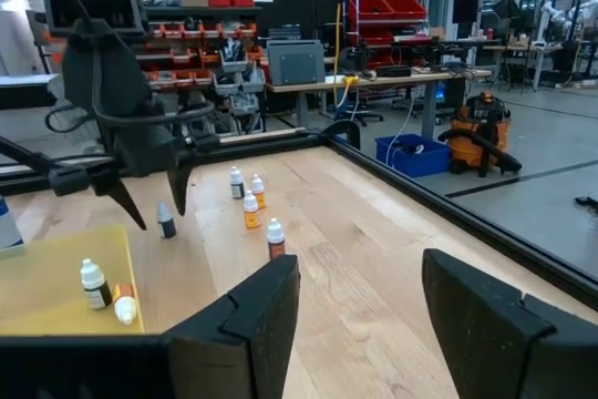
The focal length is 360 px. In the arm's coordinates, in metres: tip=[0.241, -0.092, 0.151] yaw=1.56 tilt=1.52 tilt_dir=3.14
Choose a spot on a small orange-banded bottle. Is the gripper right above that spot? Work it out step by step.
Small orange-banded bottle: pixel (250, 200)
Where the gripper would land: below the picture
Offset right in the picture: about -0.114 m
Offset up in the picture: about 0.331 m
Picture right, in the arm's axes = (cos(yaw), sin(yaw)) = (cos(1.56), sin(1.56)) = (0.011, 1.000)
Picture up, in the arm's axes = (-sin(yaw), cos(yaw)) = (-1.000, 0.011)
Move = offset right * picture right + offset up * picture up = -0.114 * (0.011, 1.000) + 0.331 * (-1.000, 0.011) = (-0.332, -0.110) m
New position = tip + move = (0.241, -0.092) + (-0.332, -0.110) = (-0.091, -0.202) m
Distance to move = sqrt((-0.332)^2 + (-0.110)^2) = 0.350 m
Lined up (within 0.02 m)? 0.350 >= 0.02, so no
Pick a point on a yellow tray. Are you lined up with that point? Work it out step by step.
Yellow tray: pixel (29, 299)
Where the gripper would land: below the picture
Offset right in the picture: about -0.292 m
Offset up in the picture: about 0.171 m
Picture right, in the arm's axes = (cos(yaw), sin(yaw)) = (cos(1.56), sin(1.56)) = (0.011, 1.000)
Picture up, in the arm's axes = (-sin(yaw), cos(yaw)) = (-1.000, 0.011)
Move = offset right * picture right + offset up * picture up = -0.292 * (0.011, 1.000) + 0.171 * (-1.000, 0.011) = (-0.174, -0.290) m
New position = tip + move = (0.241, -0.092) + (-0.174, -0.290) = (0.067, -0.382) m
Distance to move = sqrt((-0.174)^2 + (-0.290)^2) = 0.338 m
Lined up (within 0.02 m)? 0.338 >= 0.02, so no
